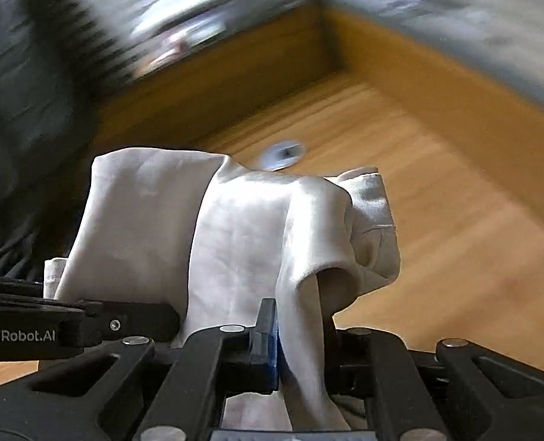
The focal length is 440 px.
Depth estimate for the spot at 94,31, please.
63.4 centimetres
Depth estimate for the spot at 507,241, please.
39.9 centimetres
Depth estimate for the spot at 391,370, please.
7.9 centimetres
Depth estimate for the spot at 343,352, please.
9.8 centimetres
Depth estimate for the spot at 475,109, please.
42.2 centimetres
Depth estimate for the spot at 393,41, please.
52.3 centimetres
